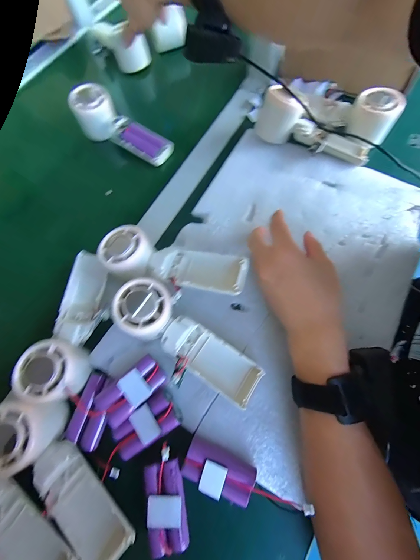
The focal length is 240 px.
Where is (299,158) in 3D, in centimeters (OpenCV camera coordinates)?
(13.1, -17.9, 34.7)

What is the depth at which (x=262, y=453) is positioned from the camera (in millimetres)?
230

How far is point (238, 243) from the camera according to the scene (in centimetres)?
30.7

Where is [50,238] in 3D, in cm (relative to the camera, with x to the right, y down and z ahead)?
(-61.1, -15.8, 90.3)

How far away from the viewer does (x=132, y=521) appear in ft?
0.70

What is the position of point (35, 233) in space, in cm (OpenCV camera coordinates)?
(-64.1, -17.2, 86.6)

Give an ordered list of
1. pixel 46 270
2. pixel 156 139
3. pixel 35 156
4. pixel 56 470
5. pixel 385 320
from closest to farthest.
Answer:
1. pixel 56 470
2. pixel 385 320
3. pixel 156 139
4. pixel 35 156
5. pixel 46 270

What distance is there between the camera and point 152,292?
23.6cm

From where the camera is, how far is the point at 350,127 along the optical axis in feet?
1.15

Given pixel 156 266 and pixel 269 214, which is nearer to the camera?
pixel 156 266

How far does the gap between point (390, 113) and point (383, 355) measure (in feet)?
1.02

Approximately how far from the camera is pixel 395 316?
260mm

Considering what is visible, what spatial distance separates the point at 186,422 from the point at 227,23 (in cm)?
44.6

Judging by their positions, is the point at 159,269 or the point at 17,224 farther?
the point at 17,224

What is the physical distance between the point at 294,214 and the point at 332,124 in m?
0.17

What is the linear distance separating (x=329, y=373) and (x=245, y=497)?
13.9cm

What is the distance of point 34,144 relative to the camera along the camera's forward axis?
0.78 metres

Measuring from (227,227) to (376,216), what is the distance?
195 mm

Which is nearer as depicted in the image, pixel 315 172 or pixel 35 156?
pixel 315 172

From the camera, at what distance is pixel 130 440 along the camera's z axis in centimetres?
23.3

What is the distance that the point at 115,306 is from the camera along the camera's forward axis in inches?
8.99

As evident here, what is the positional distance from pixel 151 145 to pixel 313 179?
0.814ft

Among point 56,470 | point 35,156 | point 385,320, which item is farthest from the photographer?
point 35,156
